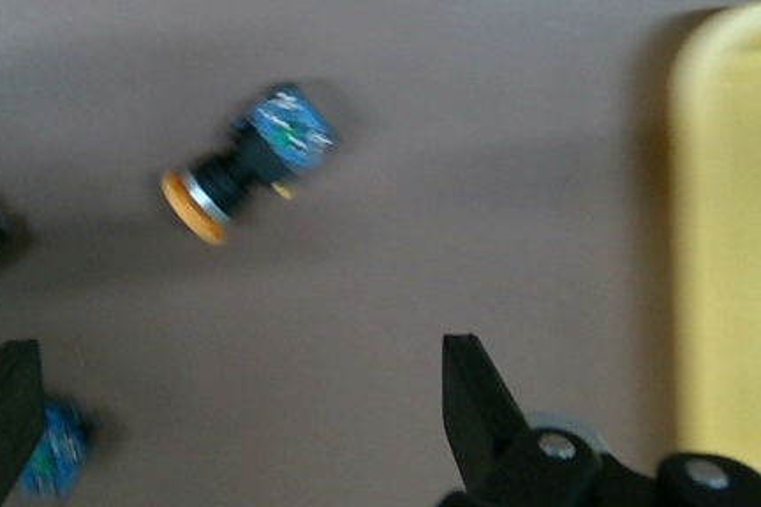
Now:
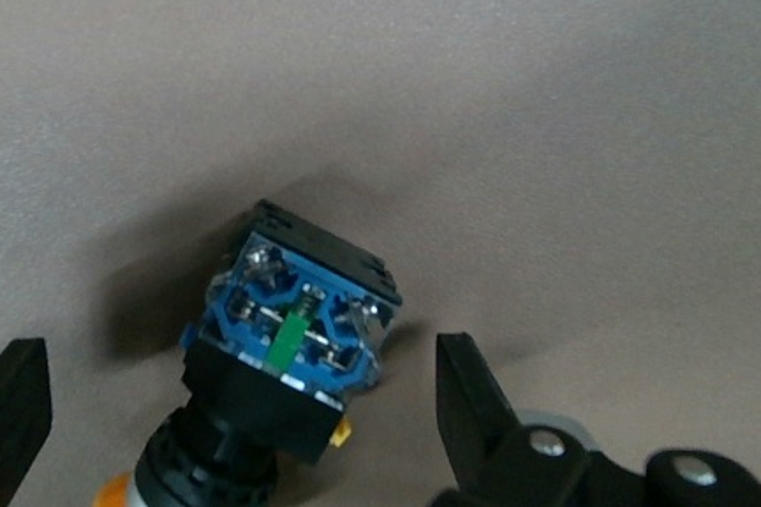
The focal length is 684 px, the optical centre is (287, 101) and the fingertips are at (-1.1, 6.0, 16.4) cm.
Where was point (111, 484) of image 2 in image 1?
[174, 173]
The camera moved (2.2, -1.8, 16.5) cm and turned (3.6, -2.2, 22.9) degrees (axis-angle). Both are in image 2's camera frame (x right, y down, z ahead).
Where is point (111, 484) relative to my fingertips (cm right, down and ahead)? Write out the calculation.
Same point in image 1: (174, 173)
Lens distortion: small
Without the rotation = (174, 173) rotated by (-3.6, 2.2, -22.9) degrees = (245, 249)
Disparity in y = 249 − 484 = -235 px
Pixels from centre = 249 − 101 = 148 px
Depth = (focal length × move down − pixels from centre × move ahead) ÷ disparity = (684 × (-1.8) − 148 × 16.5) ÷ (-235) = (-1231.2 − 2442) ÷ (-235) = -3673.2 ÷ (-235) = 15.6 cm
Right of the camera ≈ -4.1 cm
Down from the camera ≈ 8.9 cm
From the fingertips = (right, down, depth) − fingertips = (-4.1, 8.9, 15.6) − (-1.1, 6.0, 16.4) = (-3.0, 2.9, -0.8) cm
Between the fingers? no
